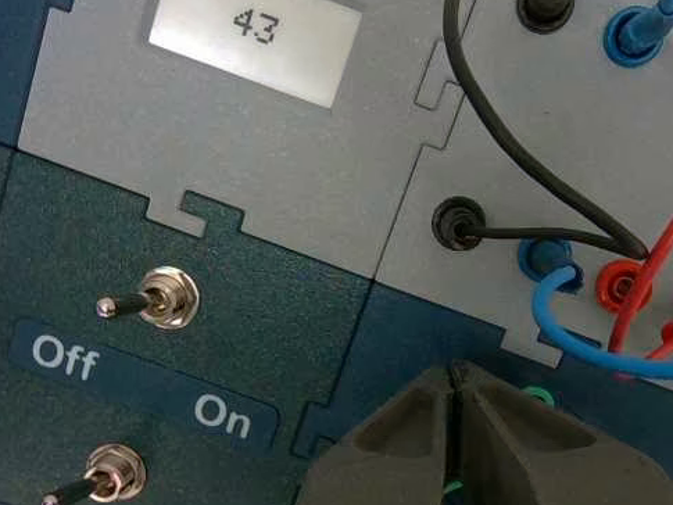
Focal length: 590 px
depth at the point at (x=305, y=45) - 14.9 cm
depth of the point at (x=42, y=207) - 16.4 cm
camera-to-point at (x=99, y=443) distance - 17.0 cm
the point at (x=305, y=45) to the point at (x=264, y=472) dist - 11.3 cm
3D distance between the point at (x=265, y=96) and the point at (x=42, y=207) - 6.6 cm
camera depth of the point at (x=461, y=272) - 14.8 cm
